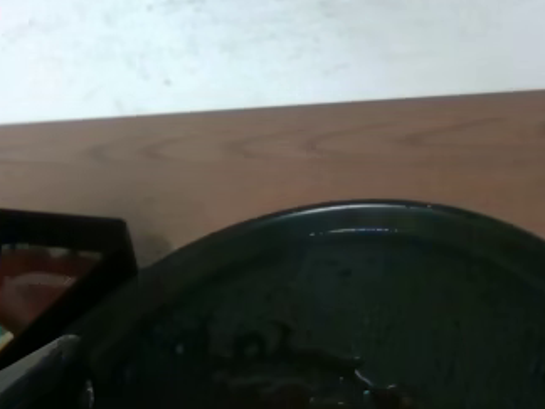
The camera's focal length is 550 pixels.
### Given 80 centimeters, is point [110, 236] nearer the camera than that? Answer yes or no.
Yes.

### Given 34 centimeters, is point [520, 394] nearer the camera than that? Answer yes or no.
Yes.

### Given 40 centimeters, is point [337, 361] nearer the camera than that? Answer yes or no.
Yes.

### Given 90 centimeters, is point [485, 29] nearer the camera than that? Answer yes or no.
Yes.

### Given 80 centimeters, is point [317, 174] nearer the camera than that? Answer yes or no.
Yes.

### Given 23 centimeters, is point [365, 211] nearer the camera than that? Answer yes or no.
No.

